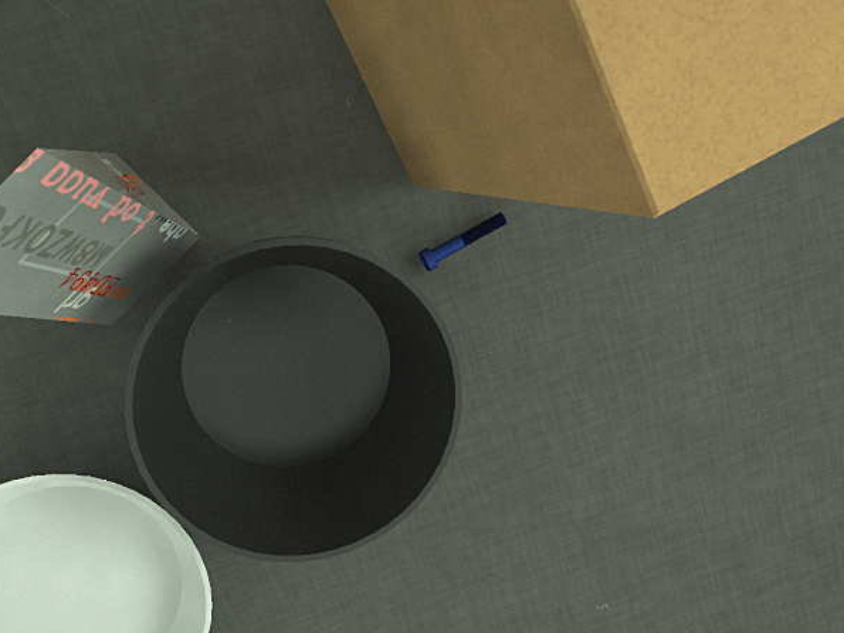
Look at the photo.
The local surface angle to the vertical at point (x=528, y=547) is 90 deg.
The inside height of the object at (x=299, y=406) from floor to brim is 5.6 centimetres.
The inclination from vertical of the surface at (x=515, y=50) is 0 deg.
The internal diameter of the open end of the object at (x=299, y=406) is 11.1 centimetres.
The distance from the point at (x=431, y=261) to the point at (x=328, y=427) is 8.1 centimetres.
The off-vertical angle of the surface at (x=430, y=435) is 7 deg.
